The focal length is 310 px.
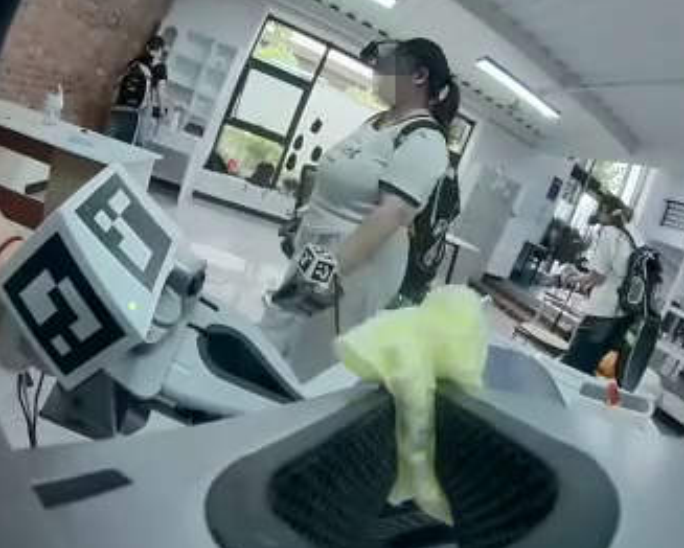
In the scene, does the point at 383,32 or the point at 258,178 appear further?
the point at 258,178

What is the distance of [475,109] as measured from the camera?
3839 mm

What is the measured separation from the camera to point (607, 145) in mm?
2873

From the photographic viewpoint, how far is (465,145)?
406.3 centimetres

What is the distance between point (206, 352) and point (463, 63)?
4.311 meters

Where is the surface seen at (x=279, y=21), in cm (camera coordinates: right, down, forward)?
(-97.9, -319.1, 339.9)

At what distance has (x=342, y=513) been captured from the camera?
3.47 inches

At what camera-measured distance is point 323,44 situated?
359.9cm

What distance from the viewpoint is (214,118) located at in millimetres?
3552

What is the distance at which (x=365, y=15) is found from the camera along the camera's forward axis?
3081 mm

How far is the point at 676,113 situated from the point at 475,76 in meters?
2.504

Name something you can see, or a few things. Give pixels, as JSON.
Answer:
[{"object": "cloth", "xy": [419, 371]}]

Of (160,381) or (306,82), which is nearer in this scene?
(160,381)

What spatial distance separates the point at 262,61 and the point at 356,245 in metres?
3.978

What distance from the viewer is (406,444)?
10.5 centimetres

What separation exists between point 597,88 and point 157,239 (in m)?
3.585

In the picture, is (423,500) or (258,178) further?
(258,178)

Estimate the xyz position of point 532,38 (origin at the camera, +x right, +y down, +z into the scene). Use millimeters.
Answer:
(1638, -2137, 2017)
